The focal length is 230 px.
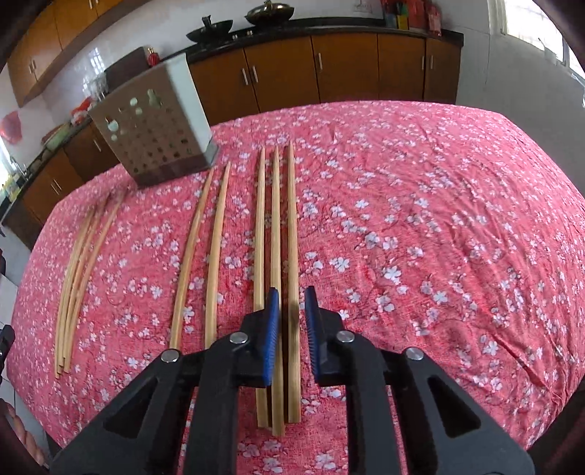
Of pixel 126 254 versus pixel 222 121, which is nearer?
pixel 126 254

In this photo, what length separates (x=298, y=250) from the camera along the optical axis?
0.17 metres

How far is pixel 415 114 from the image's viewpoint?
11.54 inches

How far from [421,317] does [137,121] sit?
12.74 inches

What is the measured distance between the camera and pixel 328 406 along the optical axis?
0.325 ft

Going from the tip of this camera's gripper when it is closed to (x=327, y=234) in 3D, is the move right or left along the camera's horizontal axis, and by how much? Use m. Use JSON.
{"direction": "right", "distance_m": 0.026}

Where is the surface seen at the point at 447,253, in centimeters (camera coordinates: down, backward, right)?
(1.2, -14.1, 11.7)

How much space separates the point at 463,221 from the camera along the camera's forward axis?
0.15 meters

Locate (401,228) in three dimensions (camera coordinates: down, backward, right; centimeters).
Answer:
(-0.7, -16.4, 8.6)

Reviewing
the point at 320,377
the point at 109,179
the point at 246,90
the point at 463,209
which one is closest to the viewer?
the point at 320,377

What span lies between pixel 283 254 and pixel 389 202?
100 mm

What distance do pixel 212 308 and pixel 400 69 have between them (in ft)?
5.48

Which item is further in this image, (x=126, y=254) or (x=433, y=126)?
(x=433, y=126)

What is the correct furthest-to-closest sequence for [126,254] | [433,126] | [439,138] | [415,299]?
[433,126] > [439,138] > [126,254] > [415,299]

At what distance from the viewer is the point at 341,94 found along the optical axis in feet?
3.96

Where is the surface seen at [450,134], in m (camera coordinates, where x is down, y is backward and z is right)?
(-0.153, -0.248, 0.235)

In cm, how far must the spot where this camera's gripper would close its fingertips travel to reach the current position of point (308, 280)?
2.5

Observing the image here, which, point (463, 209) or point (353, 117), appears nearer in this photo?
point (463, 209)

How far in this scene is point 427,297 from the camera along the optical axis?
0.13m

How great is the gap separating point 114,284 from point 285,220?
185 mm

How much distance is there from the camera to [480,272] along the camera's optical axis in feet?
0.41

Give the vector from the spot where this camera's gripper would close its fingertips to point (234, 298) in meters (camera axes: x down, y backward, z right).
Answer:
(0.006, -0.020, -0.041)

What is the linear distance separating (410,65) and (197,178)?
160.9 centimetres

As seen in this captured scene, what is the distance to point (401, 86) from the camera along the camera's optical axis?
1162 millimetres

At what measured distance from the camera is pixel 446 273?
13.2cm

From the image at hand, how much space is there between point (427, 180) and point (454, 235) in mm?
70

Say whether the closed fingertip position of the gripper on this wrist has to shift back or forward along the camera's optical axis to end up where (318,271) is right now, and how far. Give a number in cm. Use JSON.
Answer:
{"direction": "forward", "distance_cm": 2.4}
